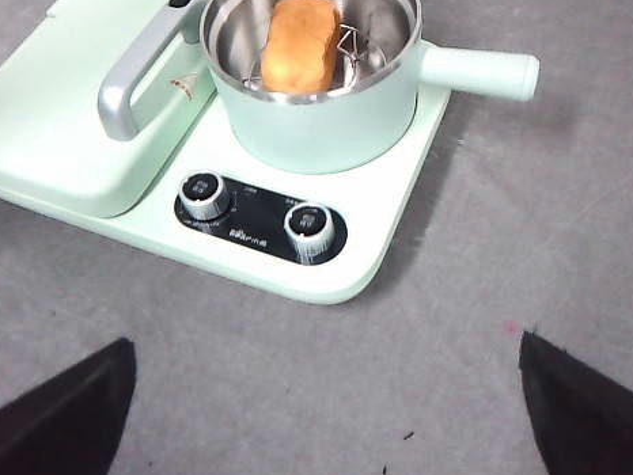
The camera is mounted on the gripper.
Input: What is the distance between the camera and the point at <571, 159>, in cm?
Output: 50.5 centimeters from the camera.
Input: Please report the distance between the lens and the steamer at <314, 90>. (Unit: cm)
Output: Around 42.2 centimeters.
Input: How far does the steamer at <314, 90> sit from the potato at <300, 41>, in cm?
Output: I'd say 3.4 centimeters.
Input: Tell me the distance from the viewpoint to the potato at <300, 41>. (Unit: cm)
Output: Somewhere near 41.6 centimeters.
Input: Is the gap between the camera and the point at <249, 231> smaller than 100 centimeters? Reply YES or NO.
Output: YES
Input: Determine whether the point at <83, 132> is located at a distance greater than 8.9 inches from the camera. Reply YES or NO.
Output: YES
